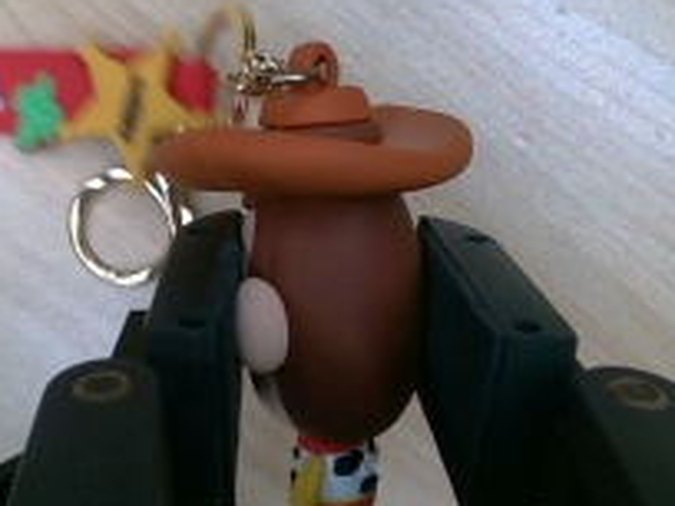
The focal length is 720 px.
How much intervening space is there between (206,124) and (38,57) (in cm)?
3.6

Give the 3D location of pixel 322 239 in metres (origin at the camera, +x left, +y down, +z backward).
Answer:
(0.002, -0.002, -0.093)

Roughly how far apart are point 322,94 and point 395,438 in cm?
8.8

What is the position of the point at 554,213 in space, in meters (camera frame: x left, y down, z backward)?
(-0.045, -0.008, -0.158)

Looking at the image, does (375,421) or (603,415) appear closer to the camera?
(603,415)

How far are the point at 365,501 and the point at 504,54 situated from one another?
0.096 m

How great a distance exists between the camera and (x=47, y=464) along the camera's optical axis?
5.8cm

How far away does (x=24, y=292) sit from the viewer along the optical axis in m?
0.145

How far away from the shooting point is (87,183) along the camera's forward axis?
0.475 feet

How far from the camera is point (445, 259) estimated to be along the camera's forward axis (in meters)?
0.095

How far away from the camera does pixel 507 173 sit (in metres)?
0.155

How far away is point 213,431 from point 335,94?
0.153 ft

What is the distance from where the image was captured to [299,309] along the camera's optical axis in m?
0.093

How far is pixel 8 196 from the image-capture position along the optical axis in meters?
0.143

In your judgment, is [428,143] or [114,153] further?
[114,153]

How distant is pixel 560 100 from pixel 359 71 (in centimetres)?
4.3

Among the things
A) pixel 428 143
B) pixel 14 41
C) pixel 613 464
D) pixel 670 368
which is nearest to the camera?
pixel 613 464

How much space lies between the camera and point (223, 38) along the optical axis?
5.73 inches

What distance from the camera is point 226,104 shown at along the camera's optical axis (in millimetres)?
147

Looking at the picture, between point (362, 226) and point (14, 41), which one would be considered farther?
point (14, 41)

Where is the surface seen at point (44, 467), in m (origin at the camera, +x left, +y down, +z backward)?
(0.024, 0.018, -0.058)

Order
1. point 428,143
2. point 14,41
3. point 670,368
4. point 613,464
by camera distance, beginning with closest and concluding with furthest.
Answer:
point 613,464 → point 428,143 → point 14,41 → point 670,368

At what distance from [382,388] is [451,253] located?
20 millimetres
